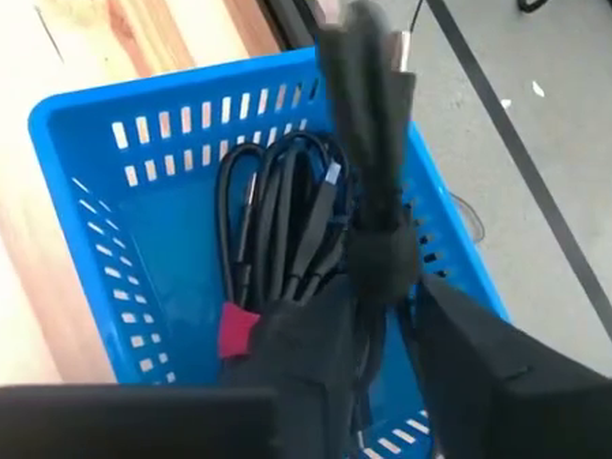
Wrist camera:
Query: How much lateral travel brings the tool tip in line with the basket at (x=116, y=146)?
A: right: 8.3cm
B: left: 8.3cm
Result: B
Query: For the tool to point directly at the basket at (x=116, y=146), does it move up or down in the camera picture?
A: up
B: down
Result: A
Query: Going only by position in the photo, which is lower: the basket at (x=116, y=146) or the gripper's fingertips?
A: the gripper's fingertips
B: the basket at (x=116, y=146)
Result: A
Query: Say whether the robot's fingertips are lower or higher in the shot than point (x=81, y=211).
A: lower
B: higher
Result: A
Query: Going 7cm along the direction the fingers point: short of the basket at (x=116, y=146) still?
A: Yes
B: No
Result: B
